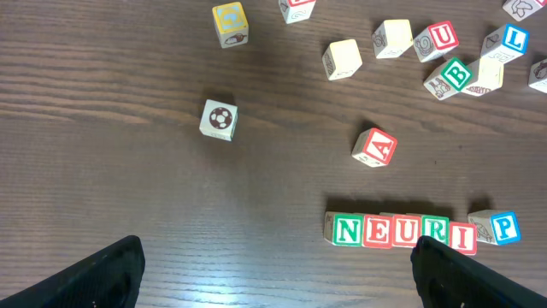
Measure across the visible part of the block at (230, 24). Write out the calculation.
Physical span ≈ 3.3 cm
Edges: (215, 28), (247, 21)
Apparent span = sqrt((247 - 215)^2 + (28 - 21)^2) = 33 px
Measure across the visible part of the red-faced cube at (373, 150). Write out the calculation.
Physical span ≈ 3.9 cm
Edges: (366, 164), (383, 132)
Apparent span = sqrt((383 - 366)^2 + (164 - 132)^2) = 36 px
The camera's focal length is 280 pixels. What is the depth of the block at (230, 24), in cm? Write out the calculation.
Depth = focal length * physical span / apparent span = 280 * 3.3 / 33 = 28.0 cm
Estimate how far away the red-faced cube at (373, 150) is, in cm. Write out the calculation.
Depth = focal length * physical span / apparent span = 280 * 3.9 / 36 = 30.3 cm
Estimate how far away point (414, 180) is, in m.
0.311
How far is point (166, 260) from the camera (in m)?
0.270
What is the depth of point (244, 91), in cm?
30.1
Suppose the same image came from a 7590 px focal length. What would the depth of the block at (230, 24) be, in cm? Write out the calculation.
Depth = focal length * physical span / apparent span = 7590 * 3.3 / 33 = 759.0 cm
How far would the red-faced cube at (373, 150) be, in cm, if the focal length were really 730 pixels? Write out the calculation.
Depth = focal length * physical span / apparent span = 730 * 3.9 / 36 = 79.1 cm
